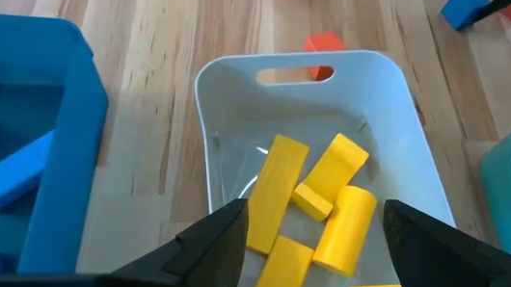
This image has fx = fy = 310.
the yellow bar block @ 341,241 measured width: 2.9 centimetres.
length (the yellow bar block @ 341,241): 6.2 centimetres.
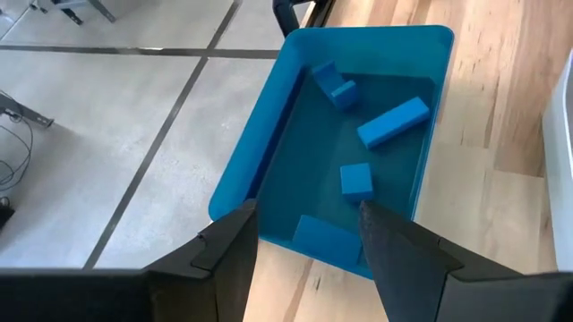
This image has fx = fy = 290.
the blue block @ 410,113 measured width: 2.6 centimetres.
length (the blue block @ 410,113): 7.5 centimetres.
